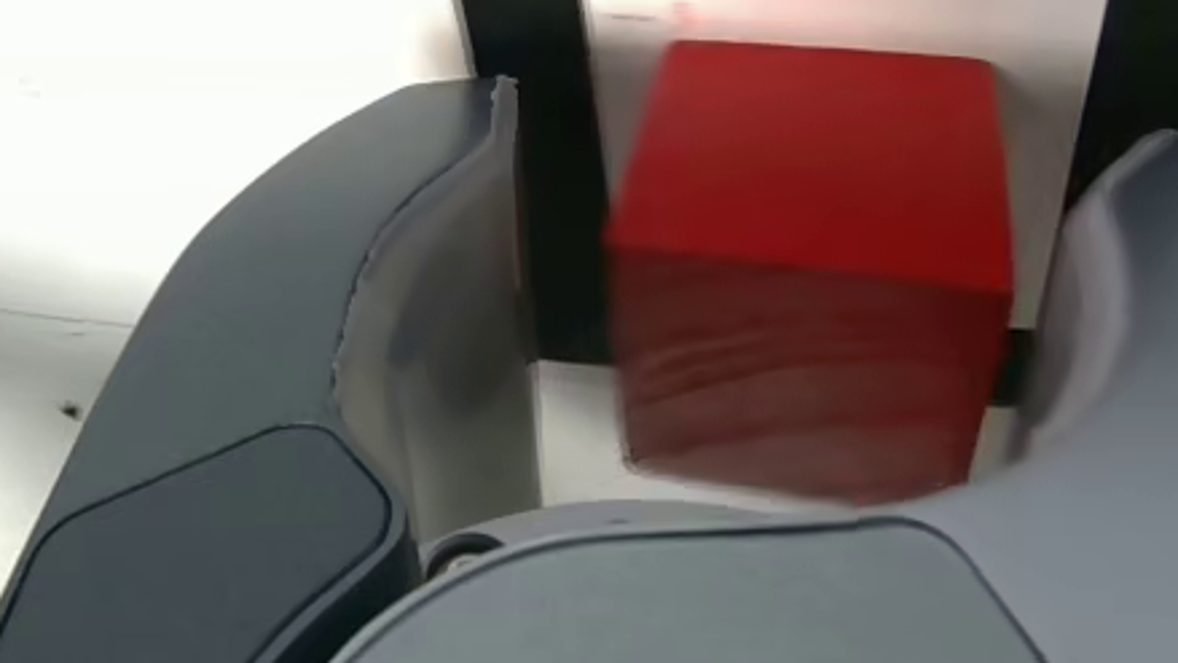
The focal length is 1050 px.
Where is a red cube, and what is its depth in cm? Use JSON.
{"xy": [809, 232], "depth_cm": 10.8}
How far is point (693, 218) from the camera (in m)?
0.111
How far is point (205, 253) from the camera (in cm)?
9.4
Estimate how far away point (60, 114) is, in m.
0.181
